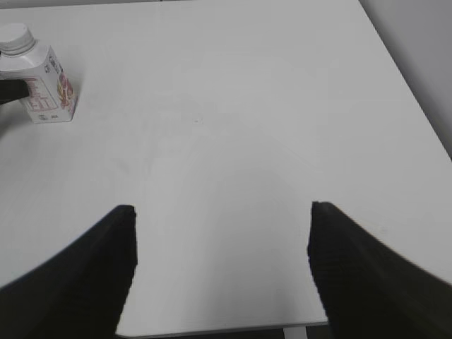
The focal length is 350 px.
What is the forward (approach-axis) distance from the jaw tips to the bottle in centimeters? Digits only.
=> 32
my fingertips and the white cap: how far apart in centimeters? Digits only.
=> 39
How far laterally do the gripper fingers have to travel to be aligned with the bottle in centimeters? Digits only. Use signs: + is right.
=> -22
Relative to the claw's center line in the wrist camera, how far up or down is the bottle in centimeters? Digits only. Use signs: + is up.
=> 1
